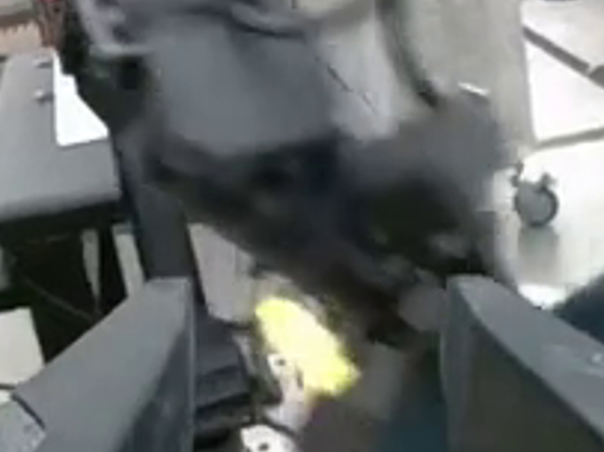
Say whether pixel [278, 57] is located less than 54 cm from the camera that shot this. (yes/no)
Yes.
For this image, is the camera closer to pixel [483, 191] or not, when compared with pixel [120, 272]? (yes/no)
Yes.
Depth estimate for pixel [78, 203], please.
Approximately 105.3 cm.
I'm checking: pixel [471, 289] further than 6.6 cm from the camera? (yes/no)
Yes.
what depth is pixel [325, 233] at
Approximately 37.6 cm.
So is pixel [153, 394] further from the camera than 5 cm, would you say? (yes/no)
Yes.
